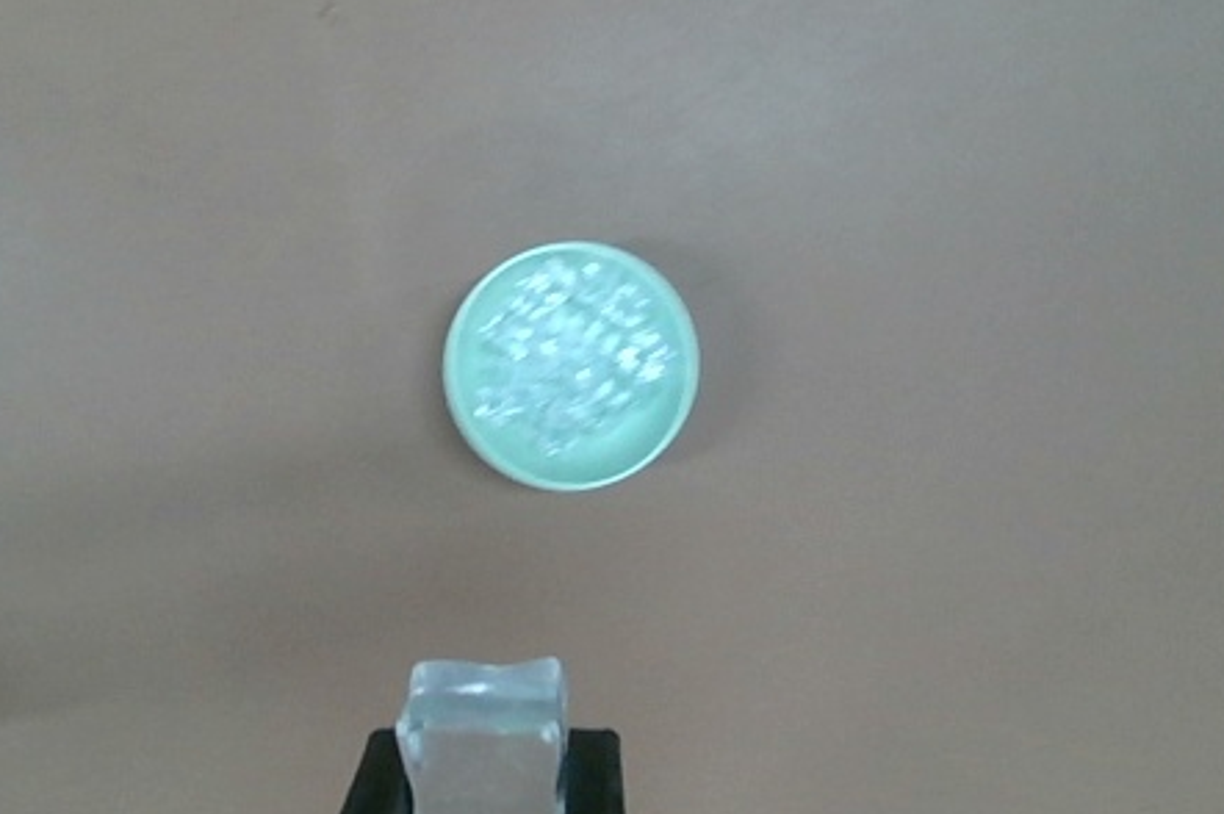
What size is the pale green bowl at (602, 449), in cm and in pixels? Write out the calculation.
Real span ≈ 13.8 cm
Opposite edges: (444, 366), (696, 366)
Span in the image = 696 - 444 = 252 px
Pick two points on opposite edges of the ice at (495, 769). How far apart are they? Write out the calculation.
Real span ≈ 2.0 cm
Opposite edges: (408, 769), (558, 769)
Span in the image = 558 - 408 = 150 px
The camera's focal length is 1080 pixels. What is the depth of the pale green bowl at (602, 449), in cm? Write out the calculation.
Depth = focal length · real span / span in the image = 1080 · 13.8 / 252 = 59.1 cm
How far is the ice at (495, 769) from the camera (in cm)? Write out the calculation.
Depth = focal length · real span / span in the image = 1080 · 2.0 / 150 = 14.4 cm
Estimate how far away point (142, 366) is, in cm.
63.4
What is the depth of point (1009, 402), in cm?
63.1
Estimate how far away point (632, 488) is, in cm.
64.1
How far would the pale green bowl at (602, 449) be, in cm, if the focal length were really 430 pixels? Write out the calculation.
Depth = focal length · real span / span in the image = 430 · 13.8 / 252 = 23.5 cm
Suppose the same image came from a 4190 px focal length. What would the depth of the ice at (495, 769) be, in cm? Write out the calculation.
Depth = focal length · real span / span in the image = 4190 · 2.0 / 150 = 55.9 cm
